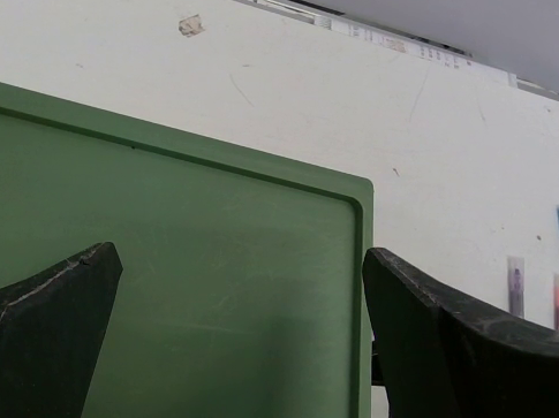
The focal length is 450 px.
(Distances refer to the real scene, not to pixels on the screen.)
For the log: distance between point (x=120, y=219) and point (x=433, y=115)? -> 480 mm
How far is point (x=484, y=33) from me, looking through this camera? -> 605 mm
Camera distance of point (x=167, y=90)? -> 425 mm
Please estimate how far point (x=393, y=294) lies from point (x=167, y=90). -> 361 mm
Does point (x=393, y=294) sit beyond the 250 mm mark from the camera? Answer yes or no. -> no
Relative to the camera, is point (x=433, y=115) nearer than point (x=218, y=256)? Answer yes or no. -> no
